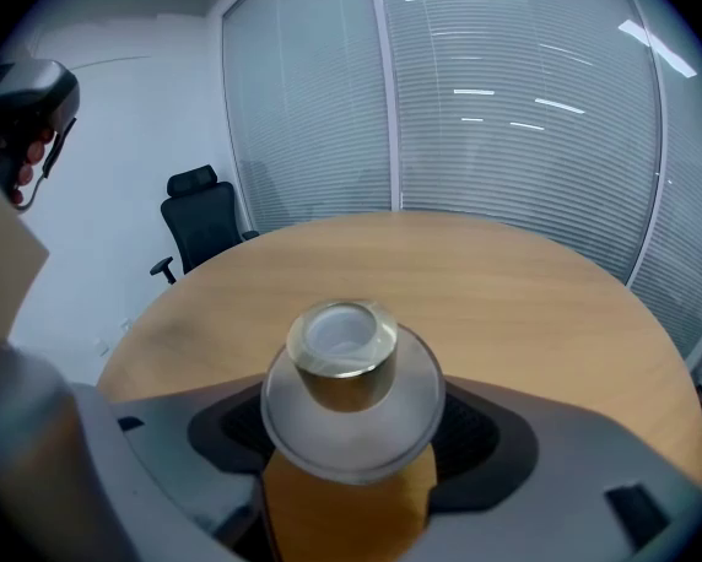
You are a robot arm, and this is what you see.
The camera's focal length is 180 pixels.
Checking the spot at pixel (248,387) against the small container at (346,382), the one with less depth is the small container at (346,382).
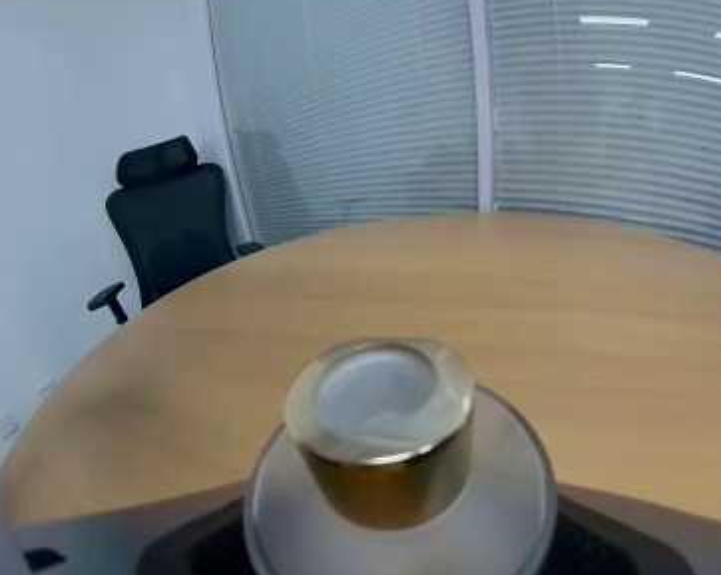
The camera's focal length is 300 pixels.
Checking the spot at pixel (429,528) against the spot at pixel (363,271), the one with less depth is the spot at pixel (429,528).
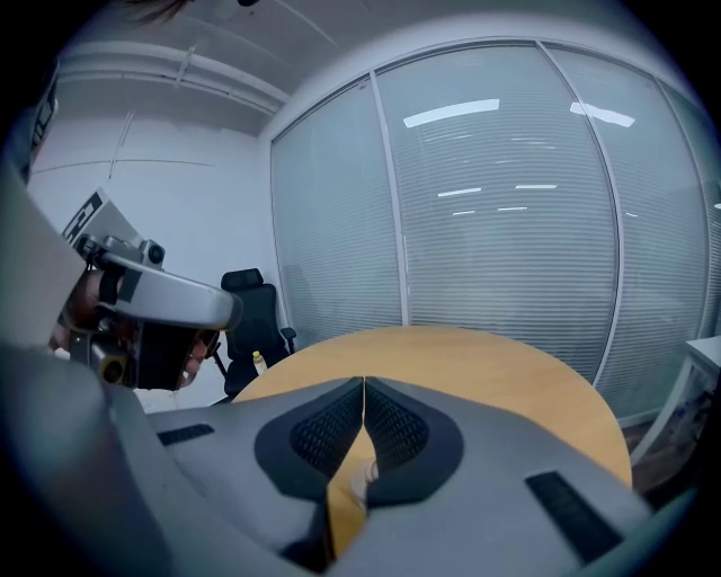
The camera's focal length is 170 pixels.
Checking the spot at pixel (335,268) against the spot at pixel (452,207), the one with less depth is the spot at pixel (452,207).
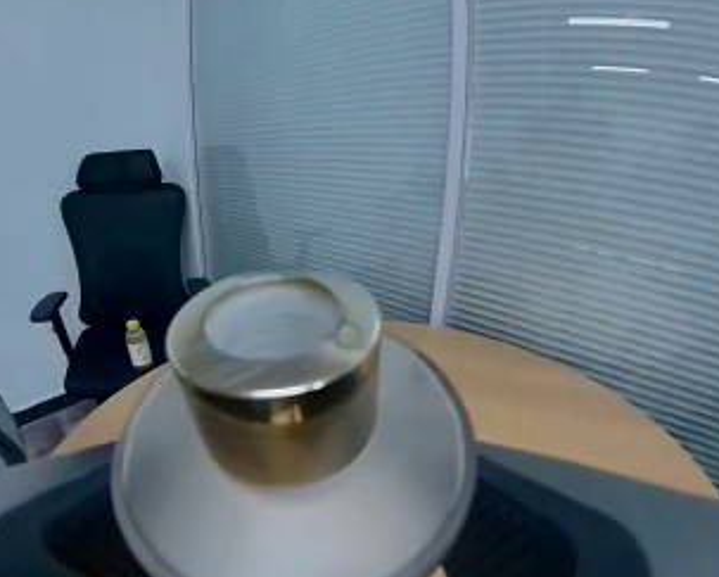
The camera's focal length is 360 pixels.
Checking the spot at pixel (573,414) against the spot at pixel (228,252), the one with less depth is the spot at pixel (573,414).
